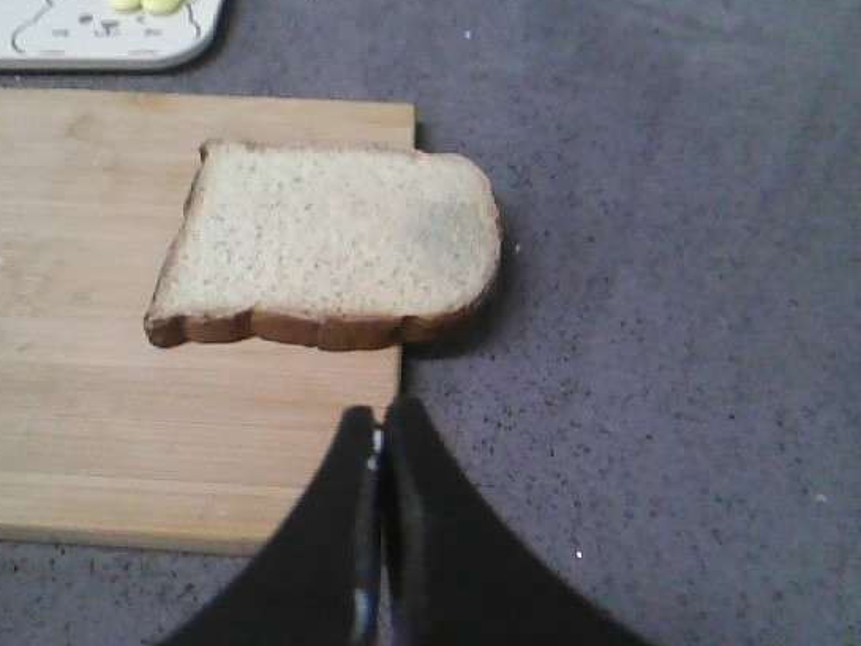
Prompt: So if I just push forward from here, do I pass within 0.9 inches of the bread at pixel (337, 250)? (Y/N)
Response: N

Prompt: Is the gripper going to be short of the bread at pixel (337, 250) even after moving 12 inches in the direction it points? (Y/N)
Response: N

Prompt: Would you say the cutting board at pixel (35, 420) is left or right of the gripper? Reply in plain English.
Response: Should be left.

Prompt: How far must the end effector move forward until its tips are level with the cutting board at pixel (35, 420) in inches? Reply in plain English.
Response: Roughly 5.9 inches.

